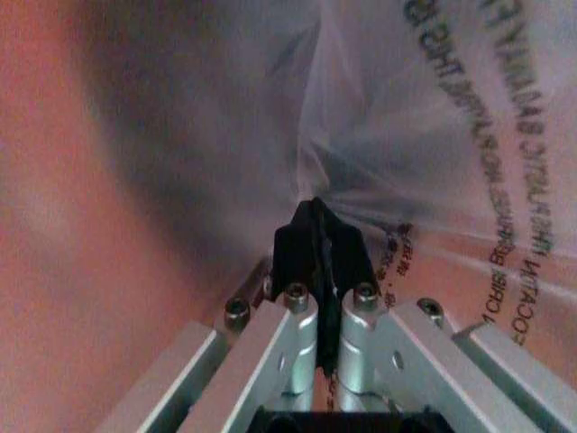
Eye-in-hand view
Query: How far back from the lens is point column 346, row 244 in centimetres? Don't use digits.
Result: twelve centimetres
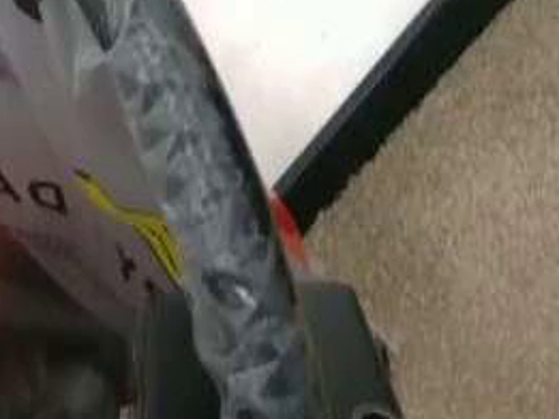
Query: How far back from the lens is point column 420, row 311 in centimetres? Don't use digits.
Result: forty-nine centimetres
